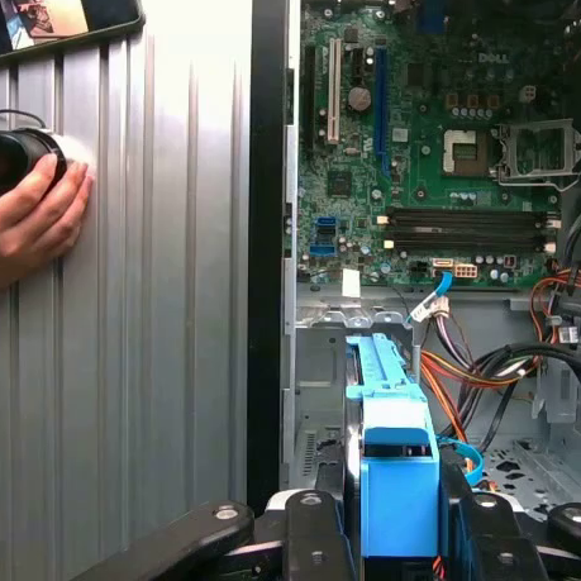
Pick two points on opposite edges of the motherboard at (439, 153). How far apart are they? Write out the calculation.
Actual span ≈ 22.2 cm
Opposite edges: (437, 278), (443, 18)
Apparent span = √((443 − 437)² + (278 − 18)²) = 260 px
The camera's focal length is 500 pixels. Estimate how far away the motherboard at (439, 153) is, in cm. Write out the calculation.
Depth = focal length × actual span ÷ apparent span = 500 × 22.2 ÷ 260 = 42.7 cm
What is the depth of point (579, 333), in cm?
40.4
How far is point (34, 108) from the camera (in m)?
0.437
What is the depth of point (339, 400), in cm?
45.8
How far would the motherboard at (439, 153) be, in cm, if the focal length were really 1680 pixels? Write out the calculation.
Depth = focal length × actual span ÷ apparent span = 1680 × 22.2 ÷ 260 = 143.4 cm
